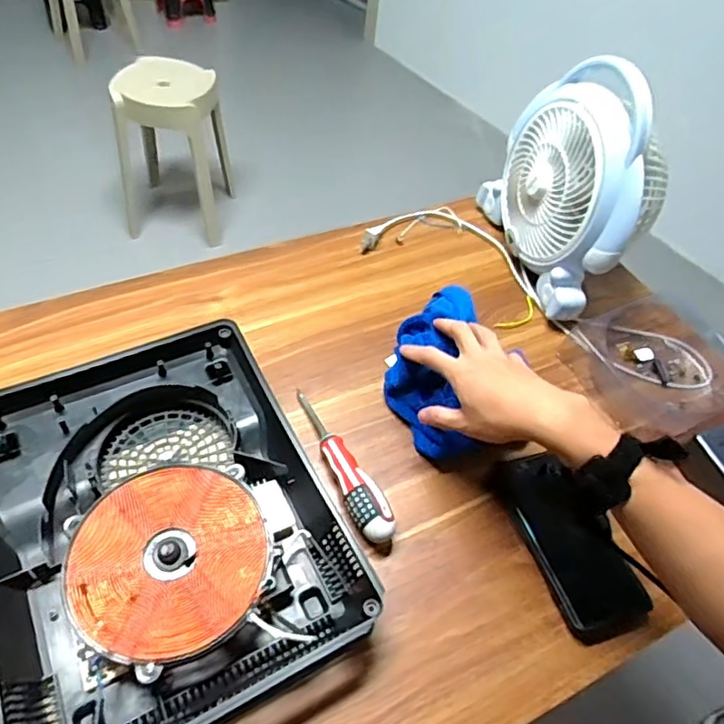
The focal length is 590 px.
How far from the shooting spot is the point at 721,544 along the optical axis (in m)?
0.415

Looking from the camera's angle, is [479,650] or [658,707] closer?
[479,650]

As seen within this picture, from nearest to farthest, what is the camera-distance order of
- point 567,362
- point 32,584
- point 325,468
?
1. point 32,584
2. point 325,468
3. point 567,362

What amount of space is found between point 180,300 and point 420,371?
31.2 centimetres

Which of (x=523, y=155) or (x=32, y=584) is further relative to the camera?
(x=523, y=155)

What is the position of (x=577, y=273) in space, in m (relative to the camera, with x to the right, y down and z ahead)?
(0.263, -0.109, 0.728)

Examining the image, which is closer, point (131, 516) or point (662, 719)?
point (131, 516)

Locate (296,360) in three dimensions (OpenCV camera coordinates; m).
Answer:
(-0.072, -0.002, 0.651)

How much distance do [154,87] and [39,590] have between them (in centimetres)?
150.3

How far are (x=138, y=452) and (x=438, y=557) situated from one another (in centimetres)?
29.9

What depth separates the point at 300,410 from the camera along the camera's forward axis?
0.635 metres

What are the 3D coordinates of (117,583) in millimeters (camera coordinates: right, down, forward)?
(-187, 168, 454)

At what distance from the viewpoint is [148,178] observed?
1.974 m

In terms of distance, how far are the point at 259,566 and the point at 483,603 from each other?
203 mm

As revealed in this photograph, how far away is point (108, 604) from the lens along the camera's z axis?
1.459 ft

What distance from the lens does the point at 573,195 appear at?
719 millimetres

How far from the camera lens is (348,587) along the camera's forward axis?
0.497 meters

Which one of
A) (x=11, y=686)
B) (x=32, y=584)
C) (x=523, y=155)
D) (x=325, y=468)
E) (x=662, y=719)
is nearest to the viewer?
(x=11, y=686)

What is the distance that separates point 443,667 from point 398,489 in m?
0.158

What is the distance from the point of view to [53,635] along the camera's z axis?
1.510 ft

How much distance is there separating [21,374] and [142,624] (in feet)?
1.042

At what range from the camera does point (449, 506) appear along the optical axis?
581mm

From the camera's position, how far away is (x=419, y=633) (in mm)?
505
